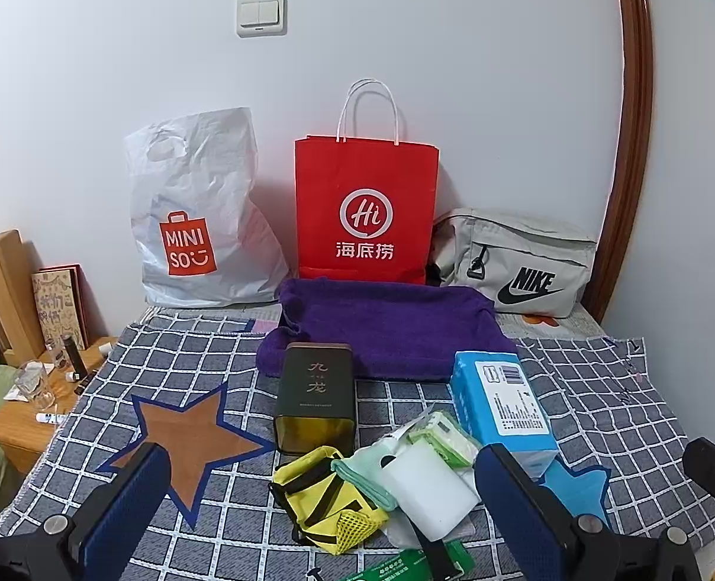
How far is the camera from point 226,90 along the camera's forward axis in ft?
1.890

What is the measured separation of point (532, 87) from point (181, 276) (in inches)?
29.78

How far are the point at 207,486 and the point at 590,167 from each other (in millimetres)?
923

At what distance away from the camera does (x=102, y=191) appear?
629 mm

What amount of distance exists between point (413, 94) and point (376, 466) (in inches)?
24.32

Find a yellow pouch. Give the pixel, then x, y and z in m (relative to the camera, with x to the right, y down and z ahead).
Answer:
(326, 502), at (-0.025, 0.185, 0.279)

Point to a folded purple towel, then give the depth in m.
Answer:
[389, 324], 0.579 m

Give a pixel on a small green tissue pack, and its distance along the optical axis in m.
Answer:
[440, 432], 0.280 m

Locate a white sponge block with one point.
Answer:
(427, 488)

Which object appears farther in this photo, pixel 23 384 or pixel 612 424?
pixel 23 384

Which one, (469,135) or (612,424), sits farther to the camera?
(469,135)

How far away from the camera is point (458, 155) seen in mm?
668

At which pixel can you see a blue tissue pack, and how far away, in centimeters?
(501, 404), 35.9 centimeters

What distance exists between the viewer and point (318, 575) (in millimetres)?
232

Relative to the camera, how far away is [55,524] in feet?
0.155

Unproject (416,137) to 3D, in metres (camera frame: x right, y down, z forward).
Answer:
(0.116, -0.295, 0.649)

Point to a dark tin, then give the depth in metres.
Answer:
(315, 398), 0.343 metres

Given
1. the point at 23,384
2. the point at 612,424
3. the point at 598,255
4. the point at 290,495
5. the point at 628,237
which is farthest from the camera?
the point at 598,255

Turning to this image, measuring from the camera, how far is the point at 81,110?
1.767 ft

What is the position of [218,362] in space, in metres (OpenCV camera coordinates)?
(-0.190, 0.097, 0.466)

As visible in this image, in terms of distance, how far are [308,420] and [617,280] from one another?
0.828m

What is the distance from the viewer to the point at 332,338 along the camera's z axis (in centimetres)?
53.4

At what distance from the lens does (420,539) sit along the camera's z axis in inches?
10.07
